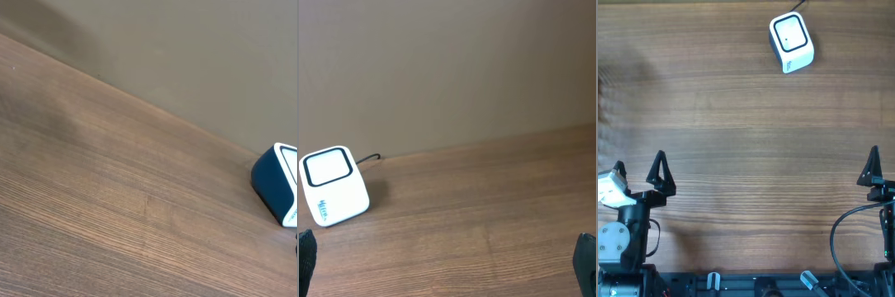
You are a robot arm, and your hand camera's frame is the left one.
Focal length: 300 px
I need to move sideways to line up with the scanner seen at (289, 185), and the move is 23.1 cm to the right.
Moving straight along its axis, the tool tip reaches the level of the scanner seen at (289, 185) after 31.2 cm.
